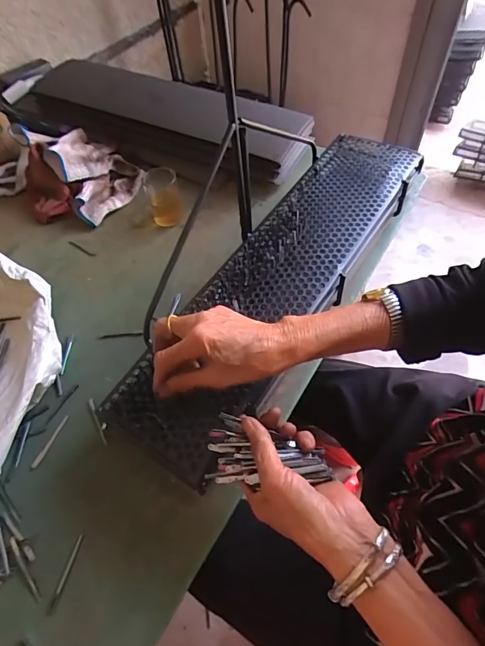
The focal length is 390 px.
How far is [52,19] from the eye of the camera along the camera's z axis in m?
1.050

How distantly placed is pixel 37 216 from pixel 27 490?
49.4 centimetres

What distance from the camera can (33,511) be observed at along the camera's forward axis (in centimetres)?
42.4

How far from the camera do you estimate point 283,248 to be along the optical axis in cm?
51.2

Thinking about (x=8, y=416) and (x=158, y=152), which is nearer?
(x=8, y=416)

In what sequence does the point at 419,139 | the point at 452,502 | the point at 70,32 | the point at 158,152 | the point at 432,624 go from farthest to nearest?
1. the point at 419,139
2. the point at 70,32
3. the point at 158,152
4. the point at 452,502
5. the point at 432,624

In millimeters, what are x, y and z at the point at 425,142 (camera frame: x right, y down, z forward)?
(840, -828, 1780)

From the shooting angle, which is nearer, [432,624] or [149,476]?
[432,624]

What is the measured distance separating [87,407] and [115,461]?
0.272ft

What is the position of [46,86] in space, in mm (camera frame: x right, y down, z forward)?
(-443, -533, 874)

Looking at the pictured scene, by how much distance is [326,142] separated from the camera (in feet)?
7.669

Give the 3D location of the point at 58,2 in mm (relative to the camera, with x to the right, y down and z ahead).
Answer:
(-493, -860, 1041)

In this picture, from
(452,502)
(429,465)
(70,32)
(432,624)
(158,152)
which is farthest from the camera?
(70,32)

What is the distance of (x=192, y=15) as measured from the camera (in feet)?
4.546

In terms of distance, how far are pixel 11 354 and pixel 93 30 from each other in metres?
1.153

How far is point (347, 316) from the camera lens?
1.240 feet

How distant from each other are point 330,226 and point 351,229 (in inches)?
1.15

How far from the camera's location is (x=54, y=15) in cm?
105.1

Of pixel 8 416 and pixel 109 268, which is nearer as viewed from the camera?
pixel 8 416

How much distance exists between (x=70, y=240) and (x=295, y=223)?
40.3 cm

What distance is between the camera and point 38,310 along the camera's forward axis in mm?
523

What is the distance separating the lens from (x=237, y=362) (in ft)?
1.140

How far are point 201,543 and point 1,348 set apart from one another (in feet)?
1.268
